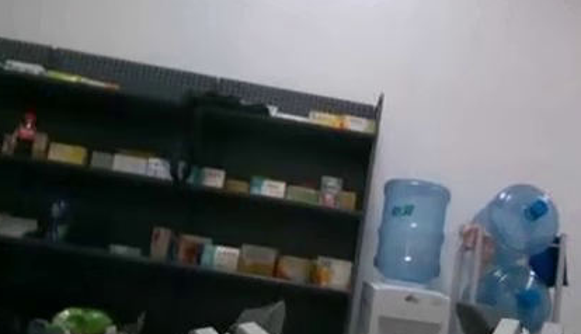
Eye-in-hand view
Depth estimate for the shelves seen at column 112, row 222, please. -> 206.2 cm
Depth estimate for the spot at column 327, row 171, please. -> 204.6 cm
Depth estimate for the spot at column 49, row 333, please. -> 174.3 cm
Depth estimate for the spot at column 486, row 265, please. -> 170.8 cm
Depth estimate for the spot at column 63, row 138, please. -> 211.3 cm
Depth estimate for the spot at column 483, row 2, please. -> 216.1 cm
